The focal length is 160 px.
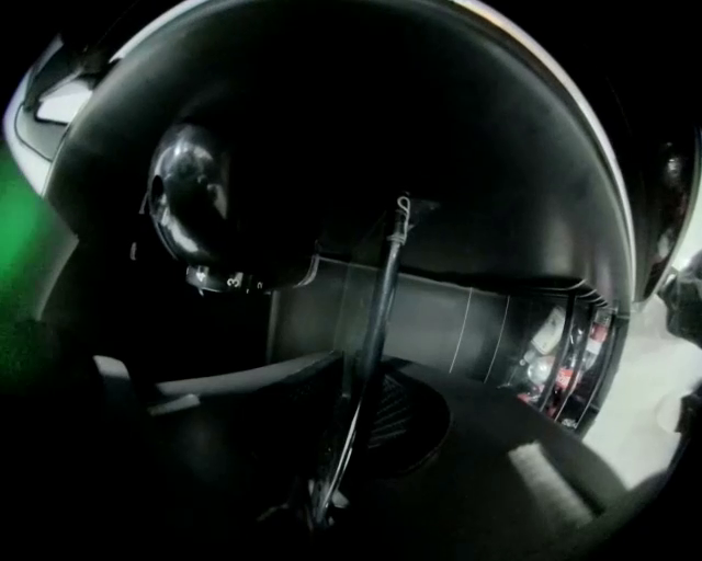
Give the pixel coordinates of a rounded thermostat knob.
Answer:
(210, 209)

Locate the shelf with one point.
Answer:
[431, 325]

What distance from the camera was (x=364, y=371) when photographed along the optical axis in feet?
0.279

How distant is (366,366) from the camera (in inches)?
3.35
